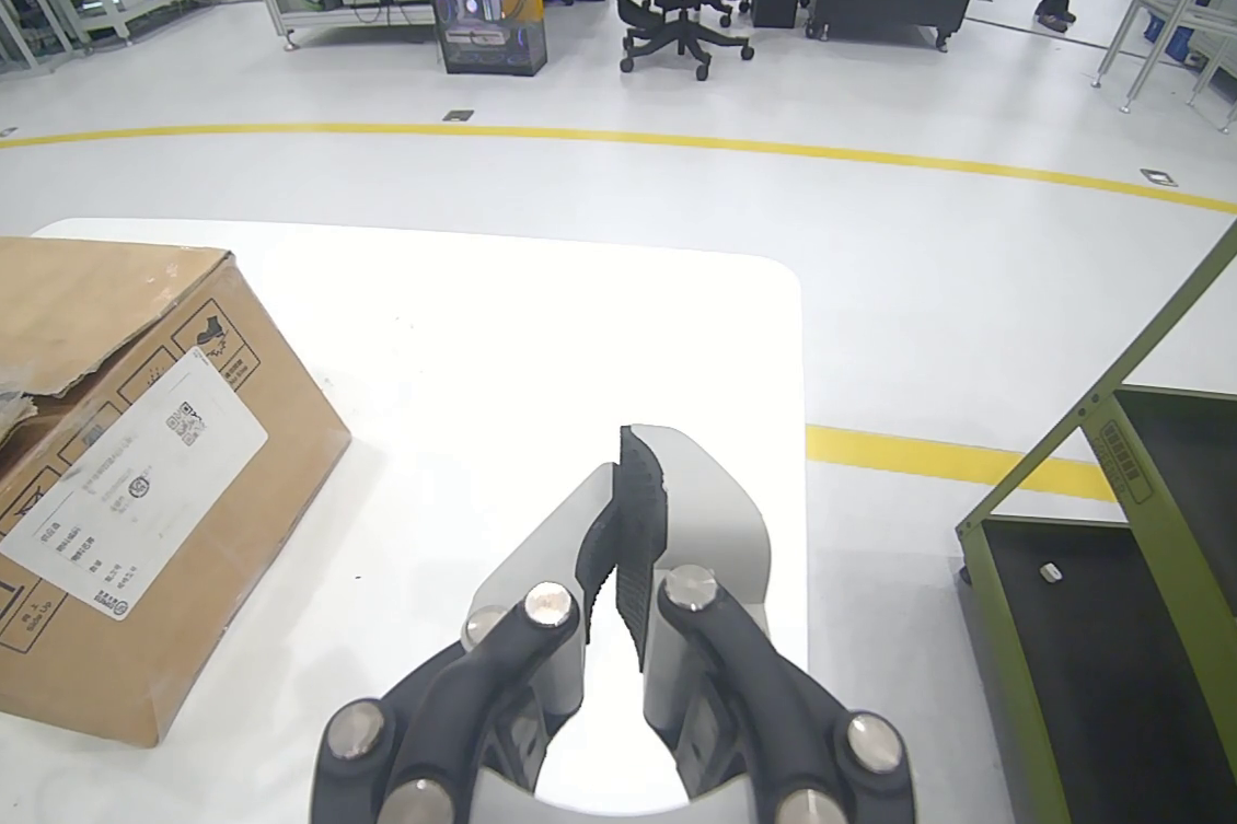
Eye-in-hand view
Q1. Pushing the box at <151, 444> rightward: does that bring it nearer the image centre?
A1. Yes

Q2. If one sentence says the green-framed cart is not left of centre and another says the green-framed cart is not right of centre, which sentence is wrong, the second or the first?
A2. The second

